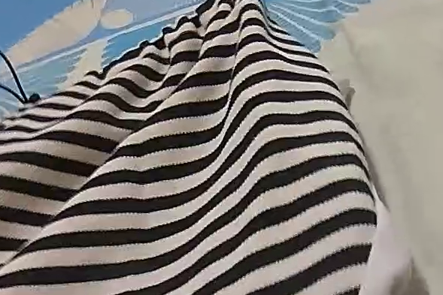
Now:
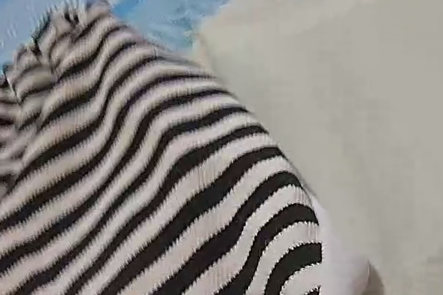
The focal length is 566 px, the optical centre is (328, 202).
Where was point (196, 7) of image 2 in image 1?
[339, 5]
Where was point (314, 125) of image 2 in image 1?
[442, 115]
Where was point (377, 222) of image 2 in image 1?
out of view
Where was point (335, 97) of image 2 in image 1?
out of view
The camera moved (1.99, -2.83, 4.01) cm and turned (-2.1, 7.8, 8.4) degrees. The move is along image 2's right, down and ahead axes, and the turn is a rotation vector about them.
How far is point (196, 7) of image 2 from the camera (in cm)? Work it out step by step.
Match in image 1: (339, 5)
Lens distortion: too large to triangulate
Depth ≈ 37.4 cm
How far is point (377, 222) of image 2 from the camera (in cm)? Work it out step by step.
Match in image 1: out of view, so can't triangulate
Depth ≈ 22.6 cm
